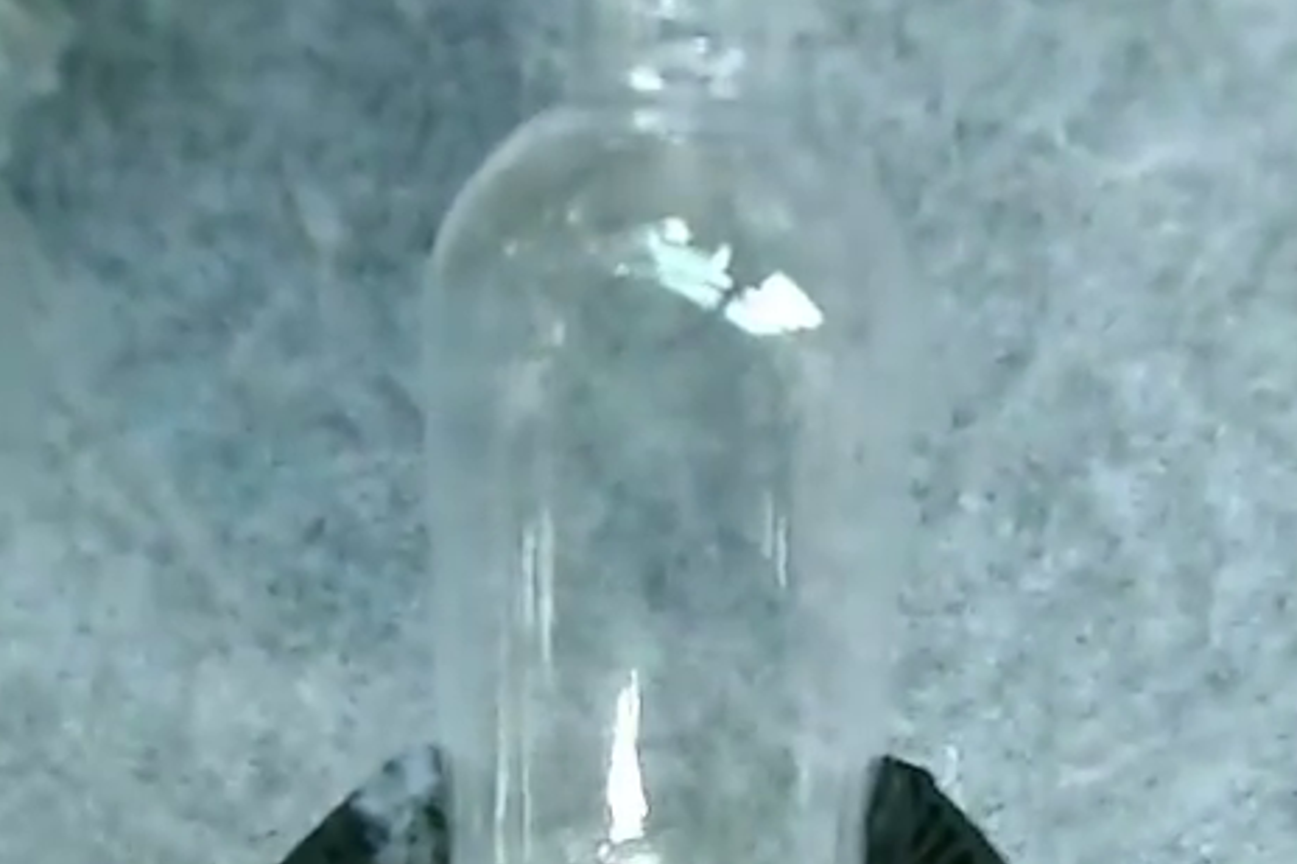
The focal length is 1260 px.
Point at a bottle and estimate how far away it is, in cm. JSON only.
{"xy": [672, 359], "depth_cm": 11.7}
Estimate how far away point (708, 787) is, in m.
0.132
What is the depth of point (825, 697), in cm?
13.2
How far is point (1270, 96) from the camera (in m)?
0.121
